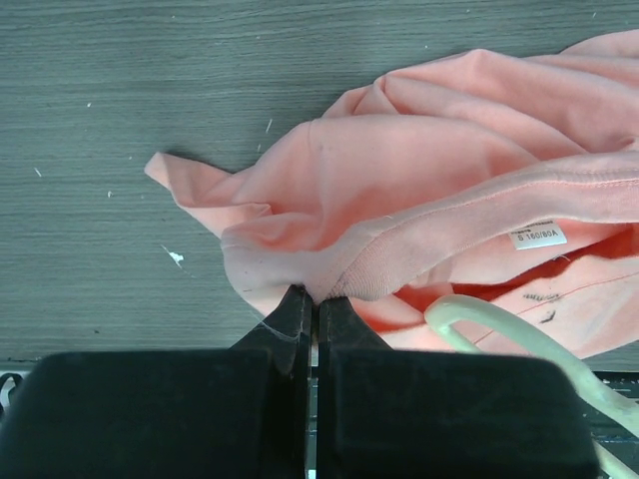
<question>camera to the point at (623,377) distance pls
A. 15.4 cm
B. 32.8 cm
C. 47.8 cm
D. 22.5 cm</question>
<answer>B. 32.8 cm</answer>
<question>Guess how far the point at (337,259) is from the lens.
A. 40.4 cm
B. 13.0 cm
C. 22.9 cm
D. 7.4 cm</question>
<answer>B. 13.0 cm</answer>
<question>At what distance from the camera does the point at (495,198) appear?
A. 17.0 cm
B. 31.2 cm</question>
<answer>A. 17.0 cm</answer>
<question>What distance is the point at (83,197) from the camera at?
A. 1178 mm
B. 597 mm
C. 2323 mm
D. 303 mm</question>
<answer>D. 303 mm</answer>
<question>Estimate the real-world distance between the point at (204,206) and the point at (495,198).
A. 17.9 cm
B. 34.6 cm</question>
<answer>A. 17.9 cm</answer>
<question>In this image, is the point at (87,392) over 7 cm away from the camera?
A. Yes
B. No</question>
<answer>B. No</answer>
